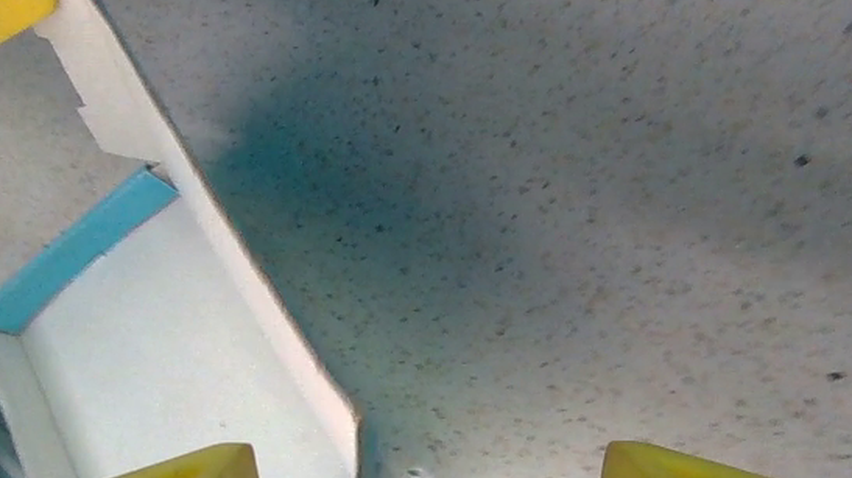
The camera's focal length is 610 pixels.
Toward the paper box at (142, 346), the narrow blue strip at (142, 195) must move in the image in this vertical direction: down.
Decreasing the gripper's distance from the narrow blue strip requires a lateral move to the left.
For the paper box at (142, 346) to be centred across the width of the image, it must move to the right.
